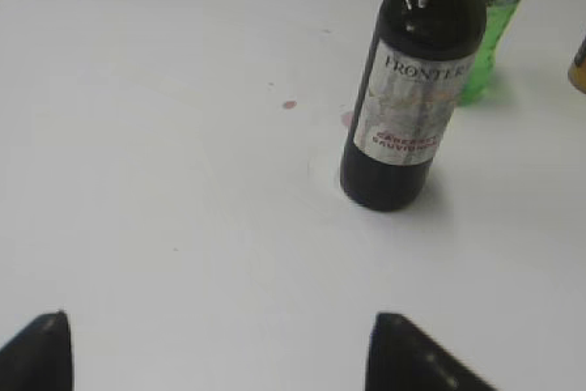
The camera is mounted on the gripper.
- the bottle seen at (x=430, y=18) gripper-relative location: 11.7 centimeters to the right / 3.7 centimeters up / 25.8 centimeters forward
